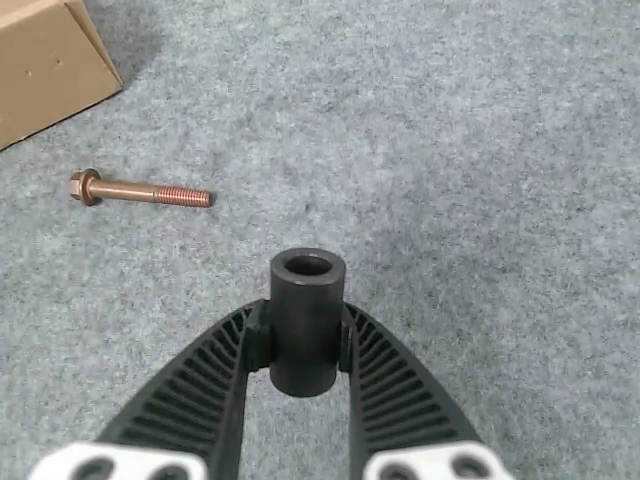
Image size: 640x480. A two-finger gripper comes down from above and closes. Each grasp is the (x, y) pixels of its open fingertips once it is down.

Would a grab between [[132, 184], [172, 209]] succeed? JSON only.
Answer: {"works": false, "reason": "too_narrow"}

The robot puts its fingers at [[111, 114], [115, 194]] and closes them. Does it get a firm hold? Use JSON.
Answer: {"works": false, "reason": "finger_hits_object"}

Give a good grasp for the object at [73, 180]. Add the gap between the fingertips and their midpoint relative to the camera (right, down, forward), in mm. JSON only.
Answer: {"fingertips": [[67, 198], [225, 193]], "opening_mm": 90, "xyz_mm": [-103, -25, 254]}

